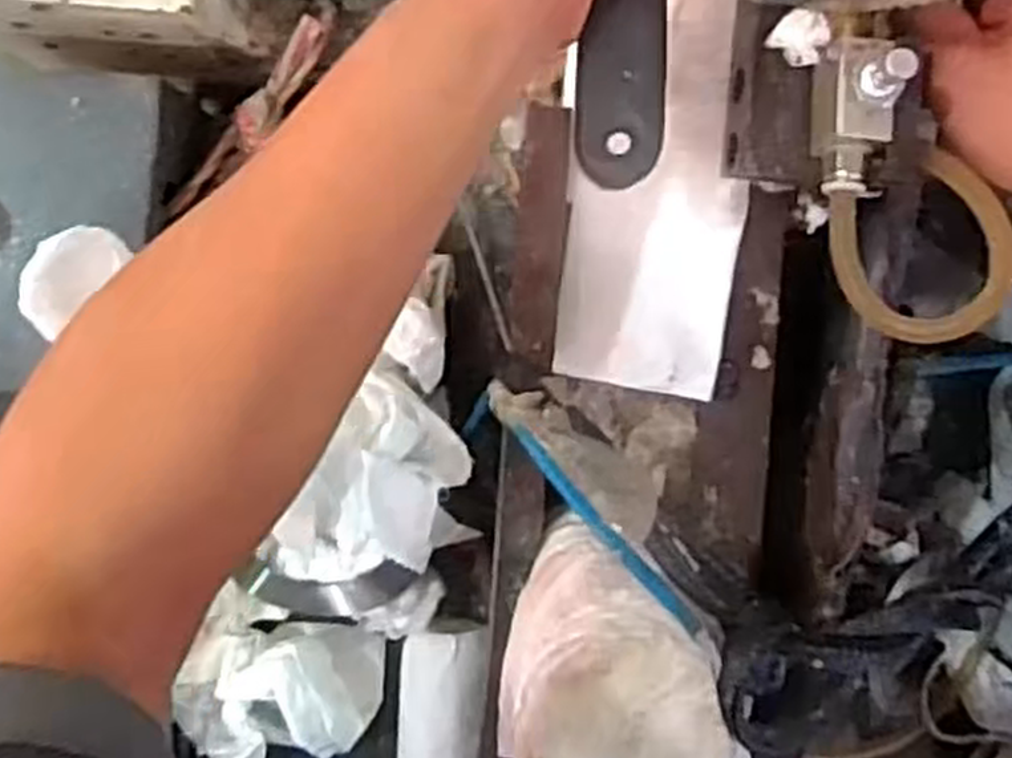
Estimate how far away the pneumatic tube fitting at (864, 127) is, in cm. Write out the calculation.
Edges: (876, 37), (828, 195)
True span ≈ 5.6 cm
Span in pixels = √((876 − 828)² + (195 − 37)²) = 165 px
Focal length ≈ 1060 px
Distance = focal length × true span / span in pixels = 1060 × 5.6 / 165 = 36.0 cm
